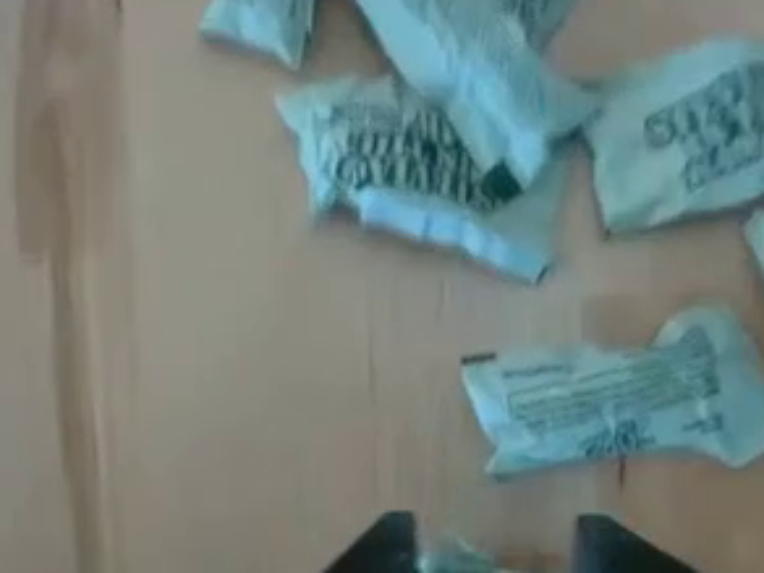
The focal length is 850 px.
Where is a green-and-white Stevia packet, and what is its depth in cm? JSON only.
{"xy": [584, 404], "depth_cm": 15.3}
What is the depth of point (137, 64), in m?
0.165
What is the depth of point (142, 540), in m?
0.160
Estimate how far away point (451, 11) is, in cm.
15.1
